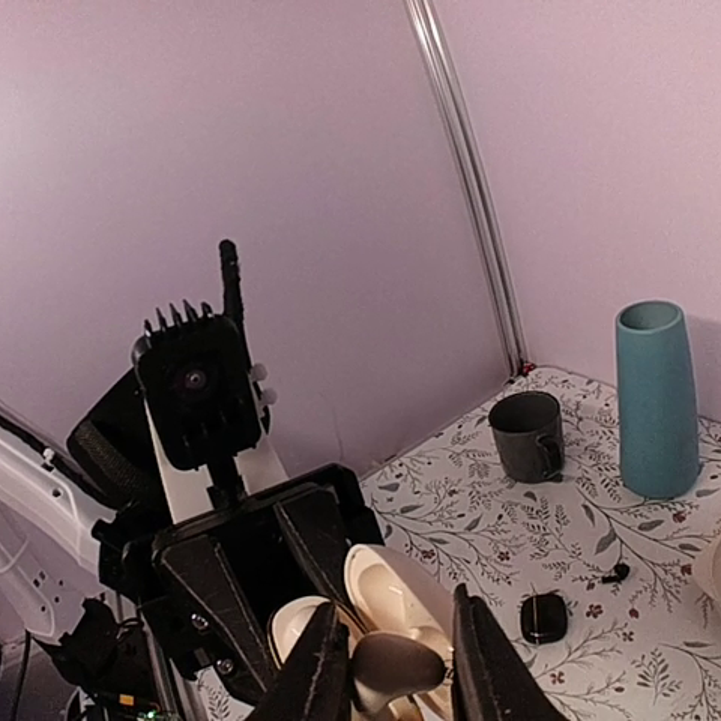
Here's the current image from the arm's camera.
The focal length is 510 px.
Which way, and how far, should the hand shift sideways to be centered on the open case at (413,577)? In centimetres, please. Right: 0.4 cm.
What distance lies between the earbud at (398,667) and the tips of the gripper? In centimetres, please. About 1.3 cm.
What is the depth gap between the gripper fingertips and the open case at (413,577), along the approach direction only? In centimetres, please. About 1.8 cm.
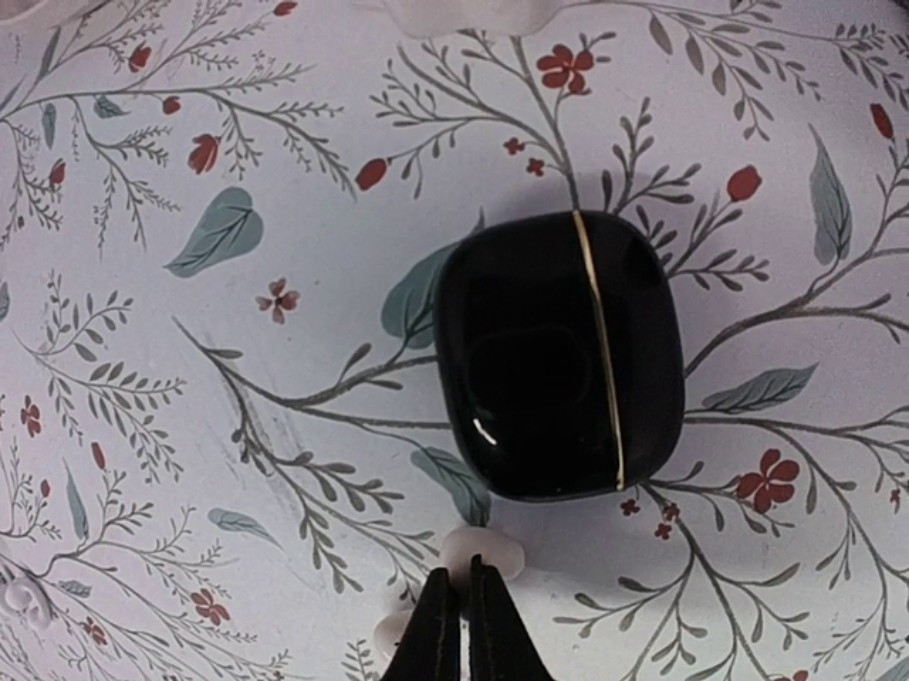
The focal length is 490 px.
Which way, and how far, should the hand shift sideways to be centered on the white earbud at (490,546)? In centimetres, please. Right: 0.6 cm.
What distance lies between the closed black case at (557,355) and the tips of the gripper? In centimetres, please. About 5.4 cm.
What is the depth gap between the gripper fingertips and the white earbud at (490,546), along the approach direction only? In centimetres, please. About 1.0 cm.
